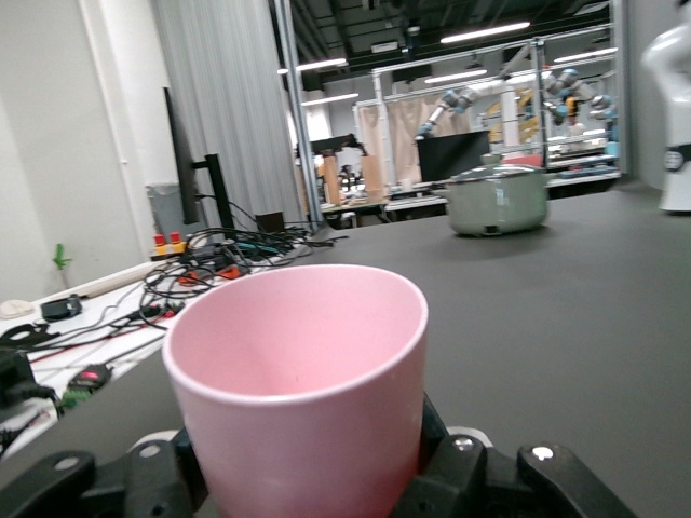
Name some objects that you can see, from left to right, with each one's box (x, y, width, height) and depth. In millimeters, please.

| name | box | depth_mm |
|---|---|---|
| black cable bundle | [14, 227, 332, 126] | 1097 |
| black computer monitor | [163, 87, 37, 137] | 1136 |

